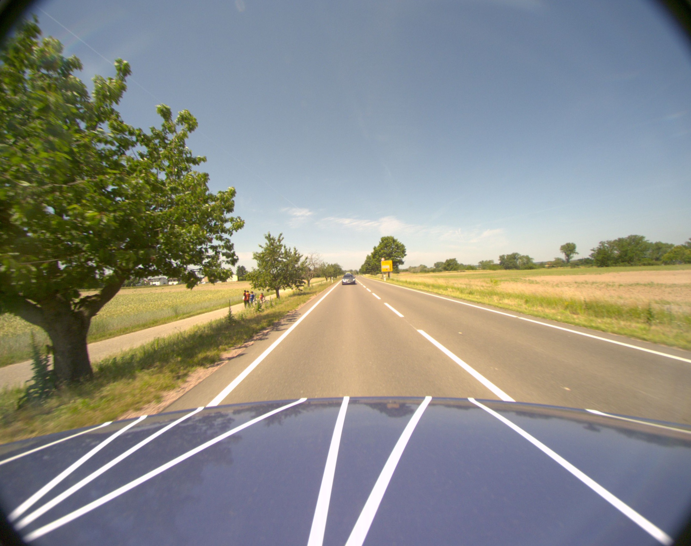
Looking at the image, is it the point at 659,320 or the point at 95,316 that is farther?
the point at 659,320

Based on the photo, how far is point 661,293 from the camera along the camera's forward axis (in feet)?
57.0

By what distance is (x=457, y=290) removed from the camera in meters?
19.0

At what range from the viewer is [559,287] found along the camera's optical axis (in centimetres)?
2506

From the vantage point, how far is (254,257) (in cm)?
1954

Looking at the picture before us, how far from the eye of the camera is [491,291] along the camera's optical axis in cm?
1375

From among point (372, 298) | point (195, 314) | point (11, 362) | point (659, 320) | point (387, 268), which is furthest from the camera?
point (387, 268)

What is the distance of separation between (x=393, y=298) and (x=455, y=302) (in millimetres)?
3832

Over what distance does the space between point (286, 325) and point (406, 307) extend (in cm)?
574

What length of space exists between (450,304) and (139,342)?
1459 centimetres

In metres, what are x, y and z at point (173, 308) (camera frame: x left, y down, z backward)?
(12.36, 2.30, -17.28)

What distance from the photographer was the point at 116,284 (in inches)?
202

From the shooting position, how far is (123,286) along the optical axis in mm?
5023

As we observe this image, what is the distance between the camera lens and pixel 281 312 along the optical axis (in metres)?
11.3

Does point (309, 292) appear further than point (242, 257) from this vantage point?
Yes

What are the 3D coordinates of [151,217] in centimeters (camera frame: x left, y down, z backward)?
(456, -135, -567)

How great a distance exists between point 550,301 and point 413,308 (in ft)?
17.5

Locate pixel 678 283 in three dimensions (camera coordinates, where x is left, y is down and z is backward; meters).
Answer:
(-32.15, 0.74, -23.55)

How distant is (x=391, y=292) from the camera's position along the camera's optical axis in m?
19.8

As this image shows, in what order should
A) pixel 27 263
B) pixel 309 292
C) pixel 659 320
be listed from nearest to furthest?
pixel 27 263 → pixel 659 320 → pixel 309 292

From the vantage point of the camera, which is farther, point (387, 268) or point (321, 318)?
point (387, 268)

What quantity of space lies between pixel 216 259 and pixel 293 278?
13.1m

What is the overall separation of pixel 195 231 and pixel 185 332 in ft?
27.1
